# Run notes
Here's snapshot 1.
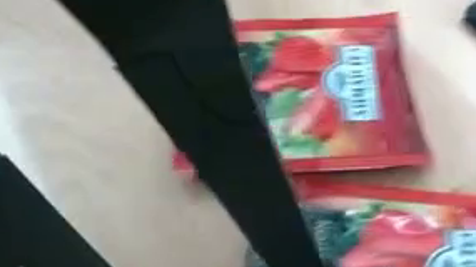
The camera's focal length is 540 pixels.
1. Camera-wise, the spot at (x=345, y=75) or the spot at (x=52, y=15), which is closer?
the spot at (x=345, y=75)
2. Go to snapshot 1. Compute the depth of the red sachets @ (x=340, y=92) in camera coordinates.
approx. 17.9 cm
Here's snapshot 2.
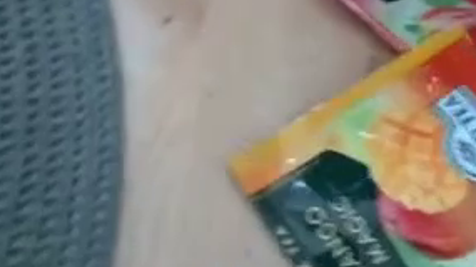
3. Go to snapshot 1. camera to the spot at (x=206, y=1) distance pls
approx. 6.8 cm
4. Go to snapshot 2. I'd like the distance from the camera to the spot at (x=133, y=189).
approx. 13.0 cm
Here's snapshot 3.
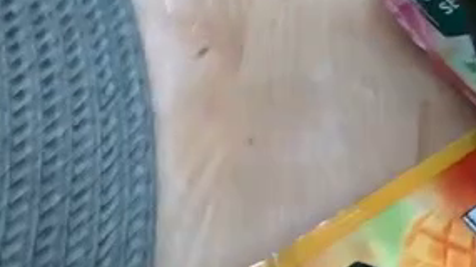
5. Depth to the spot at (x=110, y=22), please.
approx. 10.3 cm
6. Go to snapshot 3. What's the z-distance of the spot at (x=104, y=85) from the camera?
approx. 9.9 cm
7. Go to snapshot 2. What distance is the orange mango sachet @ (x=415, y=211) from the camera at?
approx. 13.1 cm
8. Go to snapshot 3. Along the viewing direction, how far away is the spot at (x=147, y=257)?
approx. 9.1 cm
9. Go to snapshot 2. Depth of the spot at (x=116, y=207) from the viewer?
approx. 12.8 cm
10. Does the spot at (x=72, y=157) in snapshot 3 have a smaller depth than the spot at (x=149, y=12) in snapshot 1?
no
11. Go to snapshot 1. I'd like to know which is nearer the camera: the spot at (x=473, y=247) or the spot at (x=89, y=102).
the spot at (x=473, y=247)
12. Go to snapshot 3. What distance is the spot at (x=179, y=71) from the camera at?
approx. 10.4 cm
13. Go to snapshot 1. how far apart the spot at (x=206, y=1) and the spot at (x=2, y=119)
approx. 15.7 cm
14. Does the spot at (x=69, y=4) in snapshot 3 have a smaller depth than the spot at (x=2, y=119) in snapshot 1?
yes
